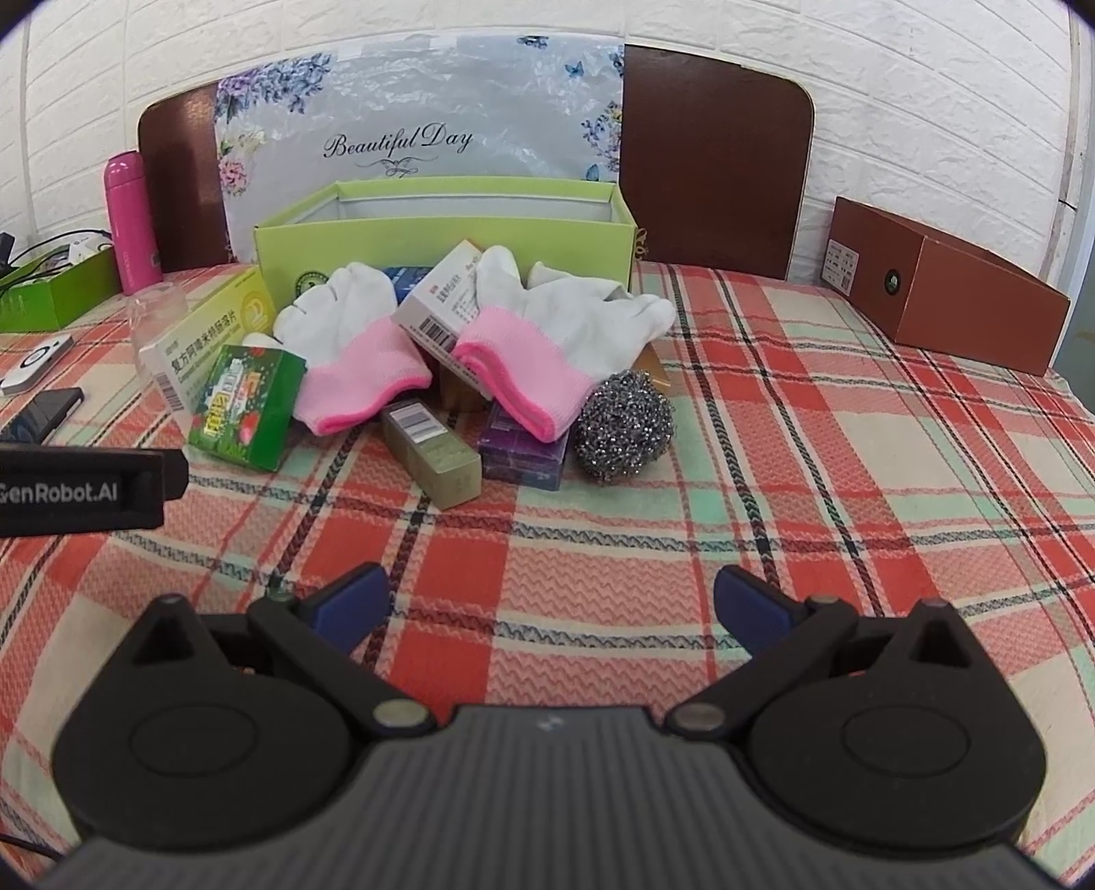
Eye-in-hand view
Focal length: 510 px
I want a half-size crop that excludes the part of the plaid cloth at pixel <822, 480>. Which half do I discard, left or right? Format: JSON
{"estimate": "right"}

Which half of the frame is the better place to drop a tool that must not touch the part of the yellow-white medicine box at pixel <206, 322>, left or right? Format: JSON
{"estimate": "right"}

If the gripper is at the image centre, which way, left or right, must it move in the image to get away from the dark green flowered box at pixel <247, 411>? Format: JSON
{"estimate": "right"}

